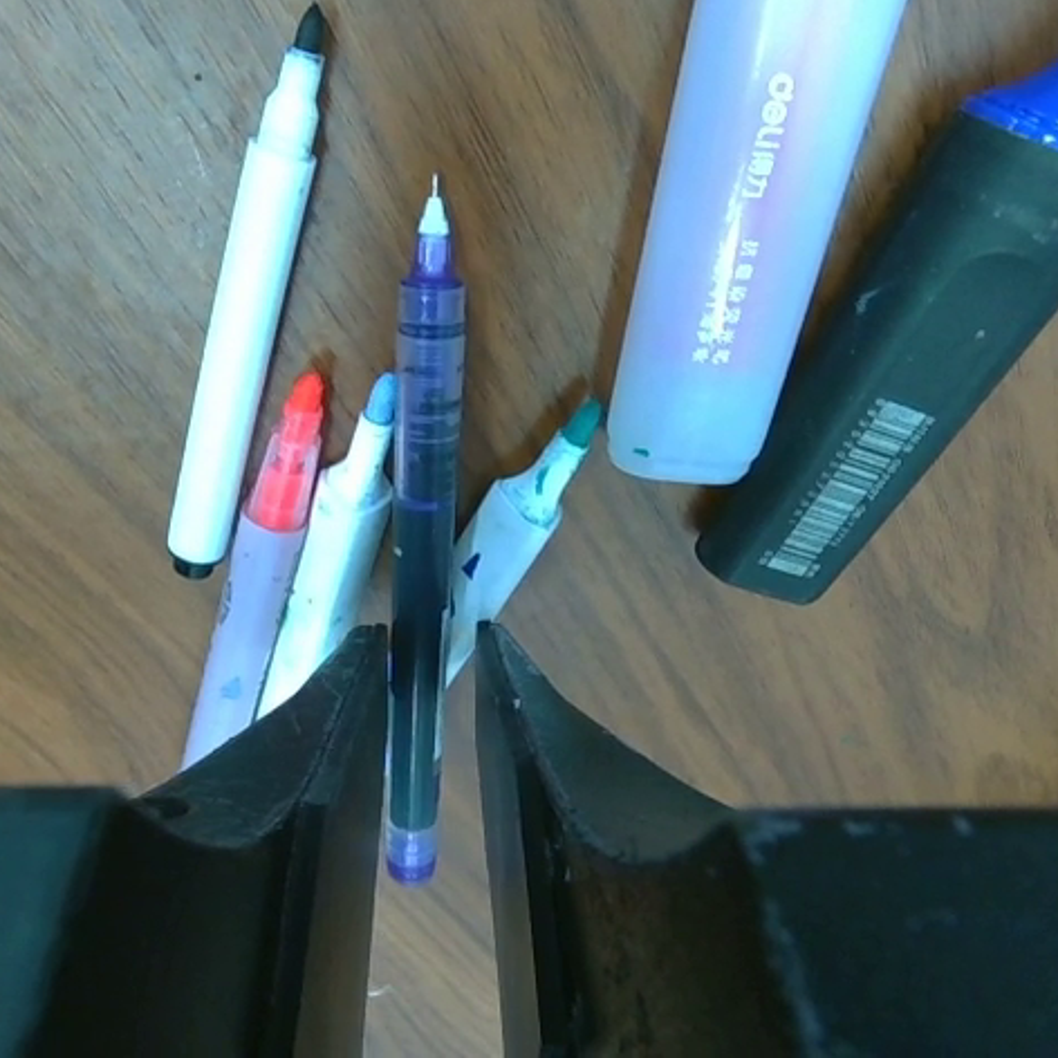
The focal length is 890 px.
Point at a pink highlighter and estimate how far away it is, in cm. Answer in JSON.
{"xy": [785, 59], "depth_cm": 9.9}
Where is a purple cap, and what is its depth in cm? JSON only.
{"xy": [411, 850], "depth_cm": 16.2}
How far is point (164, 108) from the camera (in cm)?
11.5
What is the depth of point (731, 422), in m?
0.124
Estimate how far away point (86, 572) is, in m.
0.159
